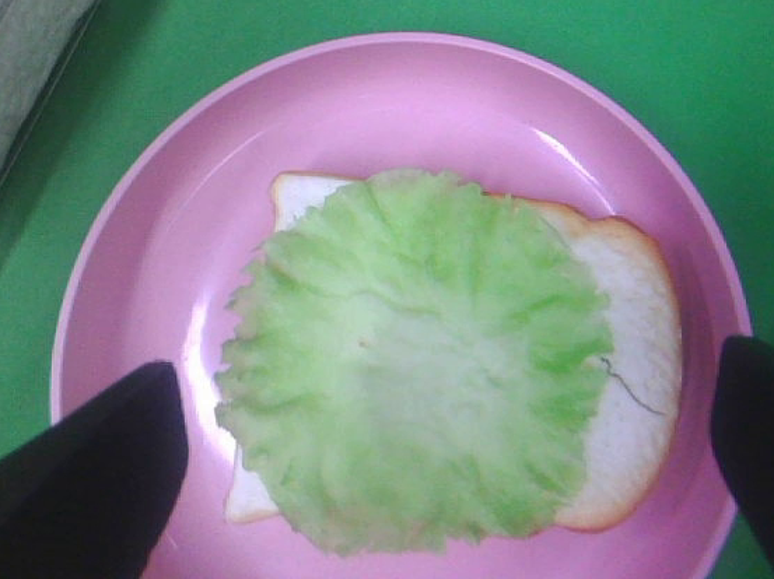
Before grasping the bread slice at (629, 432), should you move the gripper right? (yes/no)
yes
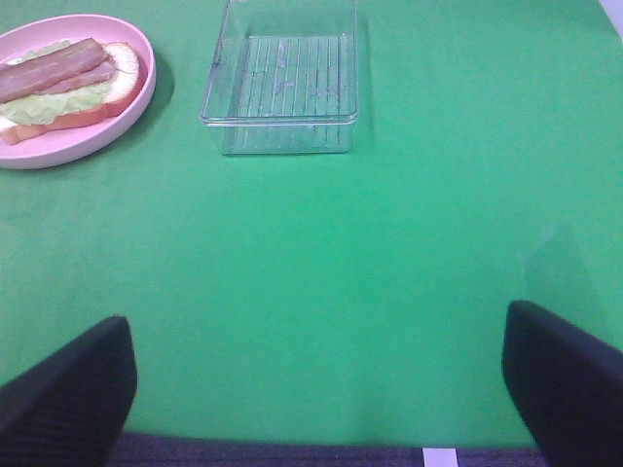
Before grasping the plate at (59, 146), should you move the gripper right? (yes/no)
no
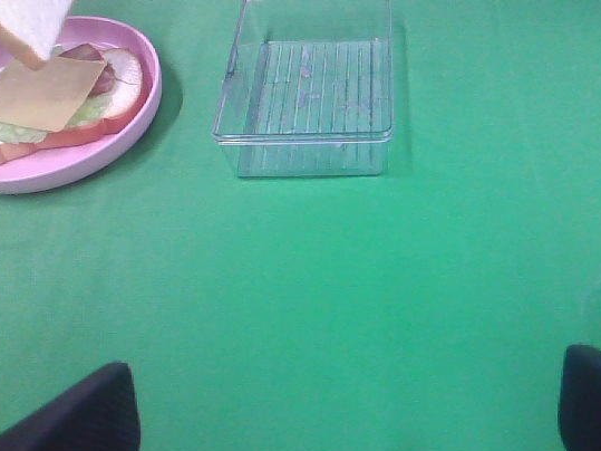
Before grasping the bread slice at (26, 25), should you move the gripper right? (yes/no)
no
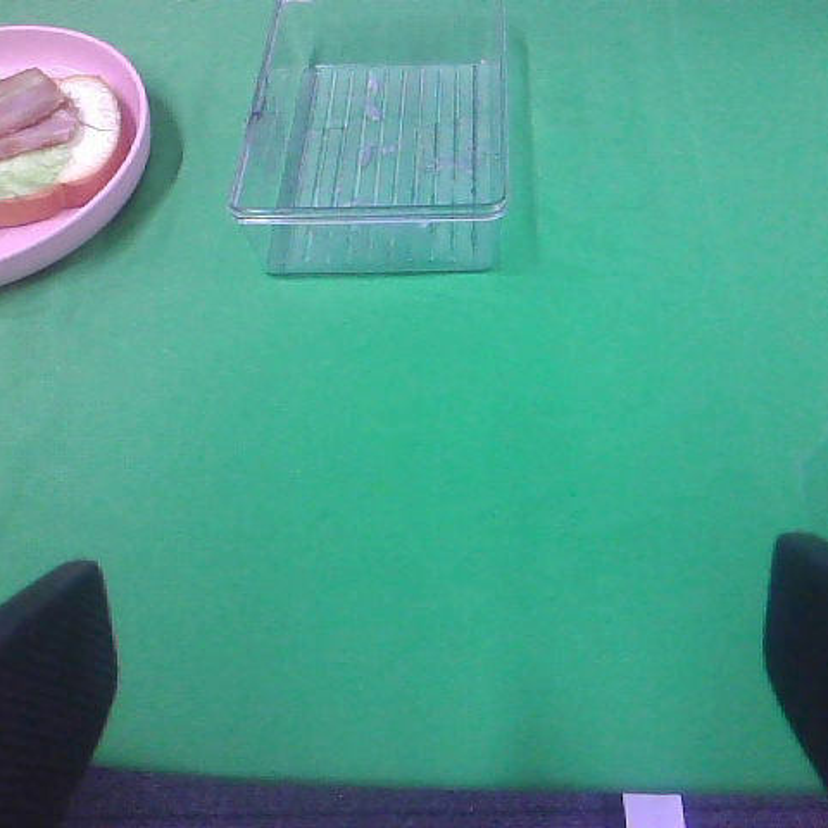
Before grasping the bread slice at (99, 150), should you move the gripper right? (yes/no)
no
